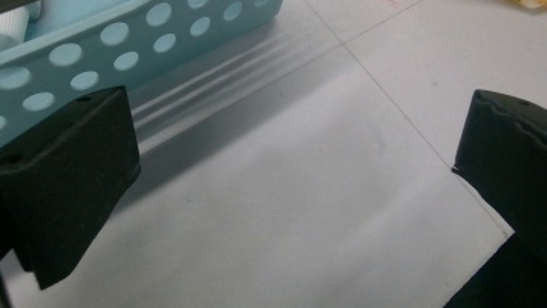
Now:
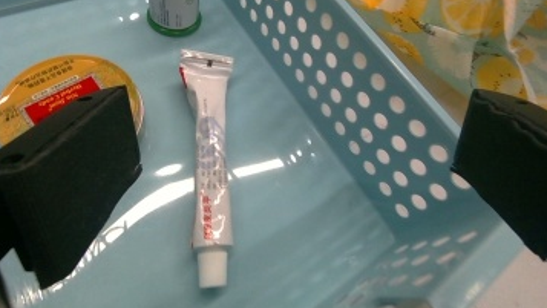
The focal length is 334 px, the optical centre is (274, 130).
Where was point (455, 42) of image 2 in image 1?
out of view
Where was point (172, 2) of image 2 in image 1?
out of view
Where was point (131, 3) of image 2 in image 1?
out of view
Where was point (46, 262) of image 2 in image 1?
on the gripper
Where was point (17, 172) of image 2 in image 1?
on the gripper
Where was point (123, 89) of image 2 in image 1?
on the gripper
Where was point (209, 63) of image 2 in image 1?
out of view
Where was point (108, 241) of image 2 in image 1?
out of view
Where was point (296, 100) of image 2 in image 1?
out of view
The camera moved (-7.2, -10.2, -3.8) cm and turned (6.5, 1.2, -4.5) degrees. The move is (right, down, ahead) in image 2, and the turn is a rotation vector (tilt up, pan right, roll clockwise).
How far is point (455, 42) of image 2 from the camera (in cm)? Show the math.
Match in image 1: out of view, so can't triangulate
Depth by eye: about 21.9 cm
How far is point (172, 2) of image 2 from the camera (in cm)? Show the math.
Match in image 1: out of view, so can't triangulate
Depth by eye: about 21.6 cm
